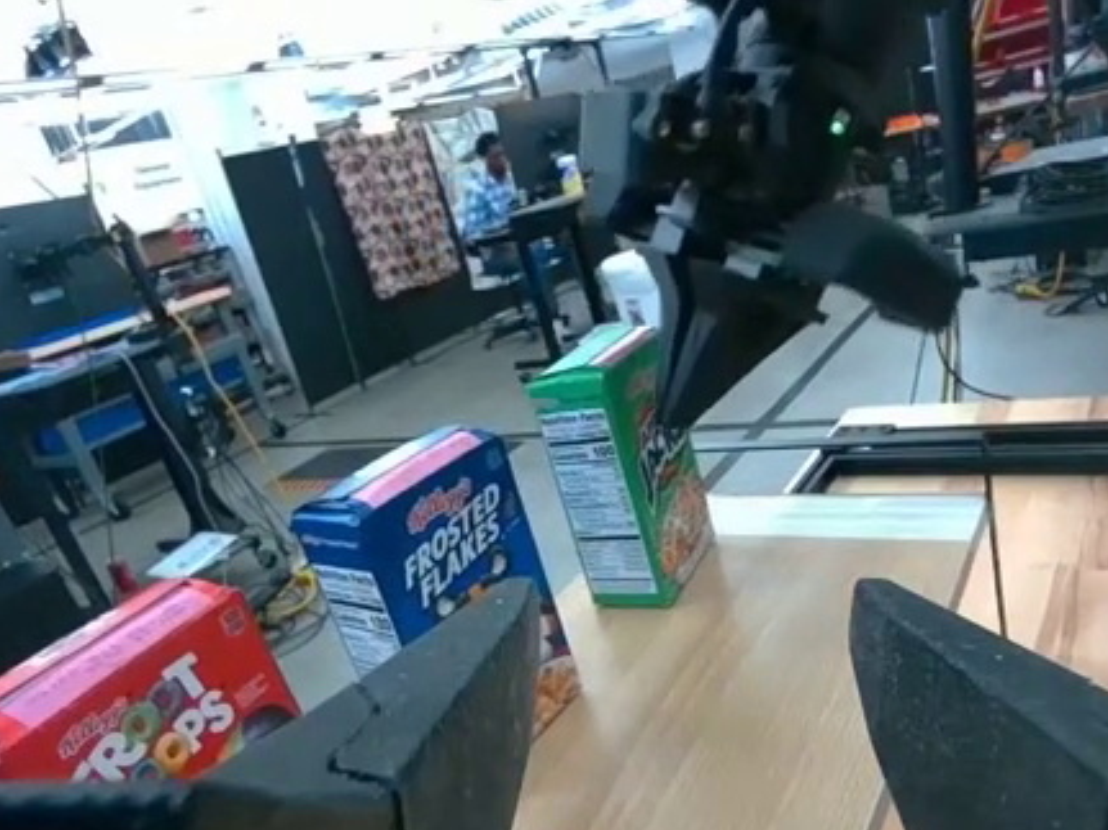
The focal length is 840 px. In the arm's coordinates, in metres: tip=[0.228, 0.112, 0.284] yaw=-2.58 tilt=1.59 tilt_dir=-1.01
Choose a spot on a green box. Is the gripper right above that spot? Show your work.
Green box: at (628, 461)
Going straight down, the gripper lands: below the picture
Offset right in the picture ≈ -0.024 m
Offset up in the picture ≈ 0.260 m
Picture right, in the arm's axes = (cos(yaw), sin(yaw)) = (cos(-2.58), sin(-2.58)) = (-0.846, -0.533)
Picture up, in the arm's axes = (-sin(yaw), cos(yaw)) = (0.533, -0.846)
Move = offset right × picture right + offset up × picture up = -0.024 × (-0.846, -0.533) + 0.260 × (0.533, -0.846) = (0.159, -0.207) m
Target = tip + move = (0.228, 0.112) + (0.159, -0.207) = (0.387, -0.095) m
Distance to move = √(0.159² + (-0.207)²) = 0.261 m
Lined up (within 0.02 m)? 0.261 ≥ 0.02, so no
